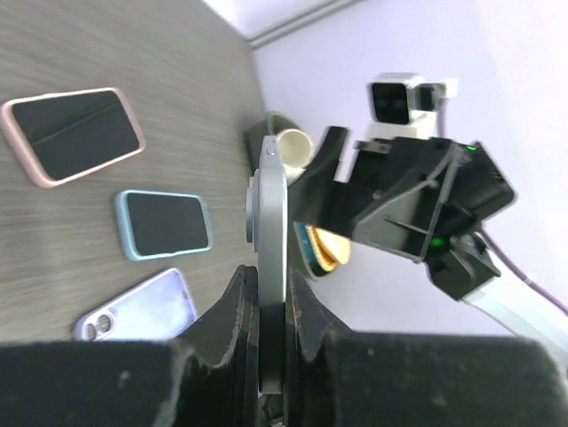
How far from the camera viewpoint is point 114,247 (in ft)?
1.24

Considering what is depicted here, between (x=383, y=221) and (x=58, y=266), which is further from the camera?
(x=58, y=266)

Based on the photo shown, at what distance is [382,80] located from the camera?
355 millimetres

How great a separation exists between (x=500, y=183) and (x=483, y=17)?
0.59 metres

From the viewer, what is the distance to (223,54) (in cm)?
77.7

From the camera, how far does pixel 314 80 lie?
0.92m

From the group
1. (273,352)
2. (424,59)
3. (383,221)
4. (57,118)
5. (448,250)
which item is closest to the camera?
(273,352)

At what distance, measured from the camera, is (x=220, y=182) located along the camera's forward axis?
0.62 metres

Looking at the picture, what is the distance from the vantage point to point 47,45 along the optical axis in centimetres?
37.1

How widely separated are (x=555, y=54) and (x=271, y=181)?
88.0cm

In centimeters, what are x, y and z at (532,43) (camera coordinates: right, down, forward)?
(48.6, -33.2, 76.0)

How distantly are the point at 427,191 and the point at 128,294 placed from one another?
29.4 centimetres

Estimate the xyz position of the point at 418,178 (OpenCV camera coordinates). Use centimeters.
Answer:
(10.4, -2.7, 29.9)

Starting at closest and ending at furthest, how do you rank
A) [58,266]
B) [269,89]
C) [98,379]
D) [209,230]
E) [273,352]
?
[98,379] < [273,352] < [58,266] < [209,230] < [269,89]

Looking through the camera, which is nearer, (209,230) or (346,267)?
(209,230)

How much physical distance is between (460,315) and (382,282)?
0.577 feet

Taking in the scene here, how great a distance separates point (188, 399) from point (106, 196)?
15.52 inches

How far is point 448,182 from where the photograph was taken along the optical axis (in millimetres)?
313

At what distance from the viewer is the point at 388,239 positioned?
293 mm

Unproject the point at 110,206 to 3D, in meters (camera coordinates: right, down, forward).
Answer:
(-0.177, -0.007, 0.389)

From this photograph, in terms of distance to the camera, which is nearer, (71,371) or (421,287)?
(71,371)

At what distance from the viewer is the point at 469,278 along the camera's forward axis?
0.41 meters

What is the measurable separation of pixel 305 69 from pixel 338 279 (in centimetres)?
50.6
